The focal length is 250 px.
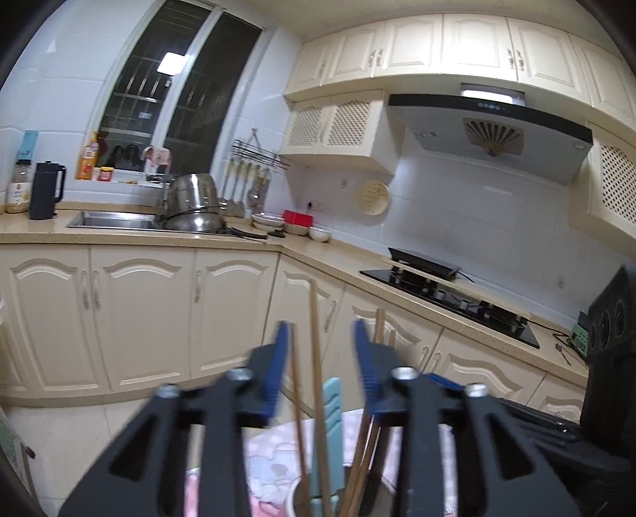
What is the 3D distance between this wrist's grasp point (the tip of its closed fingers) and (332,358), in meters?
0.907

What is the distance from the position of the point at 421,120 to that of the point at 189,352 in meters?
1.497

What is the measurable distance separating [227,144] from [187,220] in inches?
26.94

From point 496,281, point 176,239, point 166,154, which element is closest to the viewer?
point 176,239

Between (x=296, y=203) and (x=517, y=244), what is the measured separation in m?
1.553

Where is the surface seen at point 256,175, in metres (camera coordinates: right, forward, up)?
(-0.432, 1.546, 0.615)

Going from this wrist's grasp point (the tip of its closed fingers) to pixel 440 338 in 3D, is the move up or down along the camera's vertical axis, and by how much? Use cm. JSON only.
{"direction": "down", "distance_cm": 19.6}

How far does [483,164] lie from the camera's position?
1.021 m

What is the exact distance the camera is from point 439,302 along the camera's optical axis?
77.3cm

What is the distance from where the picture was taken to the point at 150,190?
3.505 feet

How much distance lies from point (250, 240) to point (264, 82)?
1164 mm

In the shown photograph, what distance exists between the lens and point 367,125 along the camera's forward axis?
3.715 ft

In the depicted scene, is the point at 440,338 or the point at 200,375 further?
the point at 200,375

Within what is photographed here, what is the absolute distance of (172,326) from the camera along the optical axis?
856mm

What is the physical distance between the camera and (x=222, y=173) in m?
1.379

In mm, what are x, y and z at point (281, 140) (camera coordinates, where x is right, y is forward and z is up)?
(-279, 1575, 902)

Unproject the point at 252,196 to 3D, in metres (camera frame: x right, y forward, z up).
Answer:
(-0.462, 1.575, 0.475)

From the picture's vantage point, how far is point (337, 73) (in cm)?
111.4

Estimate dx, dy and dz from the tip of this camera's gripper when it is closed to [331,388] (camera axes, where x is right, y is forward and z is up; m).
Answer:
(0.008, 0.018, -0.046)

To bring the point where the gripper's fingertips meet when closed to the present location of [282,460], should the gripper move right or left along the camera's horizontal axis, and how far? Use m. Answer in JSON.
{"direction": "left", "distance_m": 0.044}

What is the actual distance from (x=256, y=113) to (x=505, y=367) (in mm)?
1847

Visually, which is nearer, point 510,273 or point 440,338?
point 440,338

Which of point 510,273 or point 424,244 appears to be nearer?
point 510,273

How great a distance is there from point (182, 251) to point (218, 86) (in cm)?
117.3

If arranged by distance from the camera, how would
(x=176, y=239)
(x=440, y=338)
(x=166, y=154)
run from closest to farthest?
(x=440, y=338), (x=176, y=239), (x=166, y=154)

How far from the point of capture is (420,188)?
1.275 meters

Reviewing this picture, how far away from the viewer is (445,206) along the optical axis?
1.187m
